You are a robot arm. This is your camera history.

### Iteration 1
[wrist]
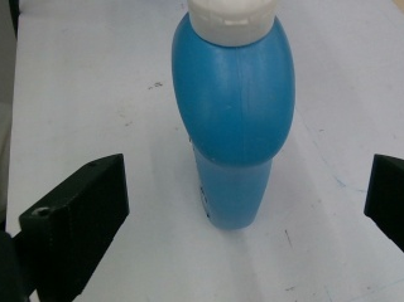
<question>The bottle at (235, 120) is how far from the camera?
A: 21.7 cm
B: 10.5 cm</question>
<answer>B</answer>

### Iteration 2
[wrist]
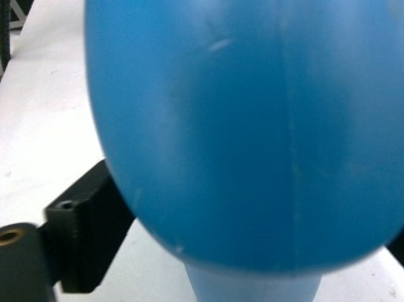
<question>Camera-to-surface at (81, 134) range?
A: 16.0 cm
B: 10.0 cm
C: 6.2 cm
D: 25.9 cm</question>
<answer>D</answer>
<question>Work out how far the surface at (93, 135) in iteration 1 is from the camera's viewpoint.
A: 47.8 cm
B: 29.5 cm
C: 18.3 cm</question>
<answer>B</answer>
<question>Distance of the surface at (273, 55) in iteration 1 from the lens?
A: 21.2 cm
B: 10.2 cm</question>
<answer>B</answer>
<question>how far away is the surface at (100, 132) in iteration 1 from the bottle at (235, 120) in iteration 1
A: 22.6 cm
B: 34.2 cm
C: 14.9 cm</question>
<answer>A</answer>
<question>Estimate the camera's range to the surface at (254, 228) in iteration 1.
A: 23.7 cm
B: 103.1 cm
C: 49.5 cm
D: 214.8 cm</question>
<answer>A</answer>
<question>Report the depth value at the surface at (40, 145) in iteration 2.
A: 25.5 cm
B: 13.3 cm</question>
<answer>A</answer>
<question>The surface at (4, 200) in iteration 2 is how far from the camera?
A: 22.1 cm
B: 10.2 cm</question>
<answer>A</answer>
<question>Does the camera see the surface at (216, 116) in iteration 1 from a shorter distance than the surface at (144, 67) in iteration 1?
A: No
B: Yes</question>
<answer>B</answer>
